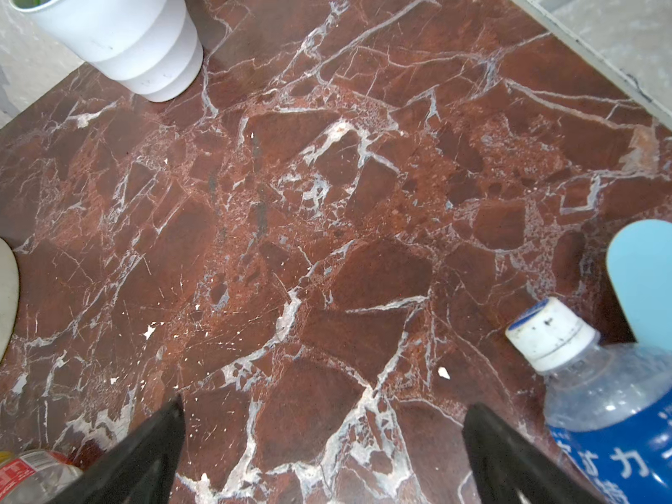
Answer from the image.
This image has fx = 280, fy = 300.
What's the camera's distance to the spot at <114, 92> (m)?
0.345 metres.

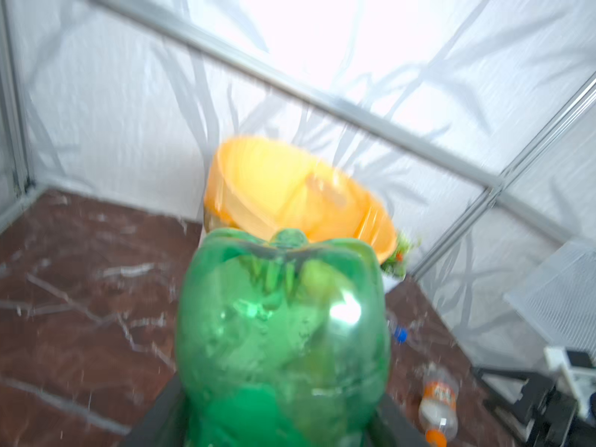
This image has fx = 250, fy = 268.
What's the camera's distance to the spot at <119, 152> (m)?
0.534 metres.

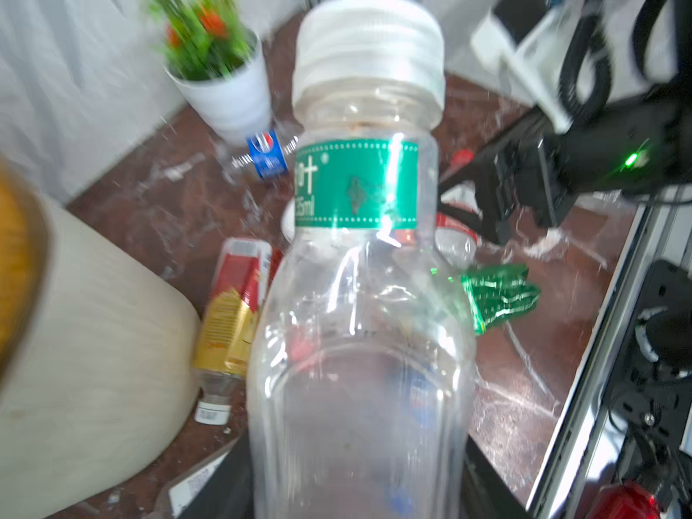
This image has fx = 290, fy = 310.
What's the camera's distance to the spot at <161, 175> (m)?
0.469 metres.

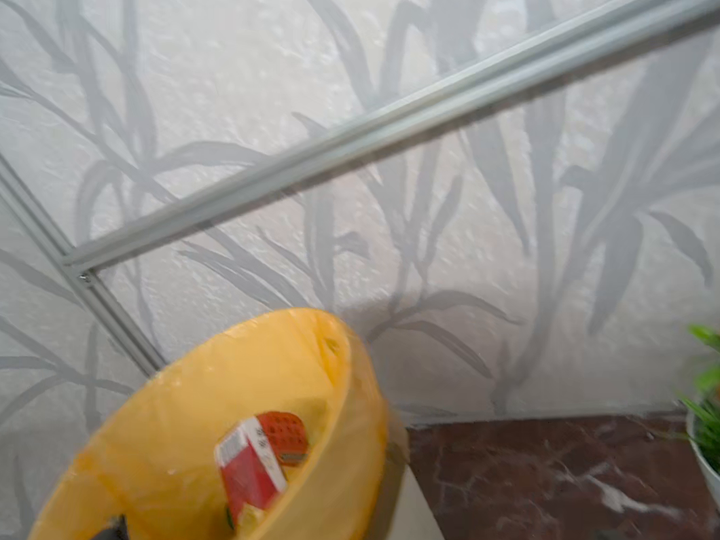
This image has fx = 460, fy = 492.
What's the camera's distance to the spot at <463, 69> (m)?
0.410 metres.

